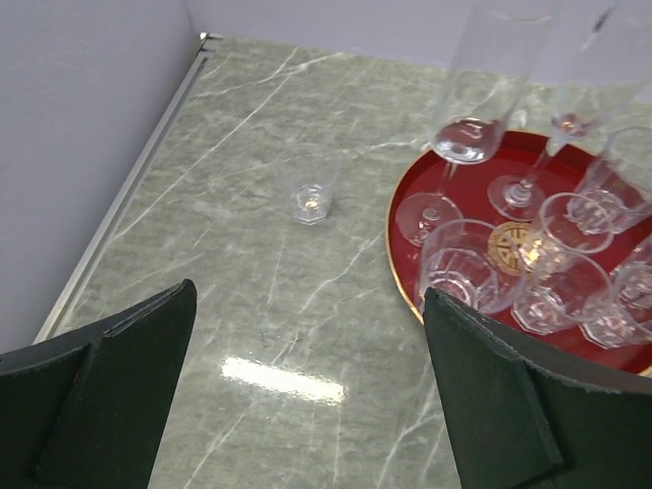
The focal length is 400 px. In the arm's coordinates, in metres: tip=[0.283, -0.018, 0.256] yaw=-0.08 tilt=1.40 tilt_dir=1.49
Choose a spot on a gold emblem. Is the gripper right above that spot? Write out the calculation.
Gold emblem: at (499, 249)
Spot straight below the gripper: (310, 400)
Error right in the picture ≈ 0.198 m
Error up in the picture ≈ 0.155 m
Picture right, in the arm's axes = (cos(yaw), sin(yaw)) = (cos(-0.08), sin(-0.08)) = (0.997, -0.080)
Picture up, in the arm's axes = (-sin(yaw), cos(yaw)) = (0.080, 0.997)
Move = error right × picture right + error up × picture up = 0.198 × (0.997, -0.080) + 0.155 × (0.080, 0.997) = (0.210, 0.139) m
Goal = tip + move = (0.283, -0.018) + (0.210, 0.139) = (0.493, 0.121) m
Distance to move = √(0.210² + 0.139²) = 0.252 m
Lined up (within 0.02 m)? 0.252 ≥ 0.02, so no
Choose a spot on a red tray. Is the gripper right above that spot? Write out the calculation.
Red tray: at (520, 150)
Spot straight below the gripper: (310, 400)
Error right in the picture ≈ 0.248 m
Error up in the picture ≈ 0.291 m
Picture right, in the arm's axes = (cos(yaw), sin(yaw)) = (cos(-0.08), sin(-0.08)) = (0.997, -0.080)
Picture up, in the arm's axes = (-sin(yaw), cos(yaw)) = (0.080, 0.997)
Move = error right × picture right + error up × picture up = 0.248 × (0.997, -0.080) + 0.291 × (0.080, 0.997) = (0.271, 0.270) m
Goal = tip + move = (0.283, -0.018) + (0.271, 0.270) = (0.554, 0.252) m
Distance to move = √(0.271² + 0.270²) = 0.383 m
Lined up (within 0.02 m)? 0.383 ≥ 0.02, so no
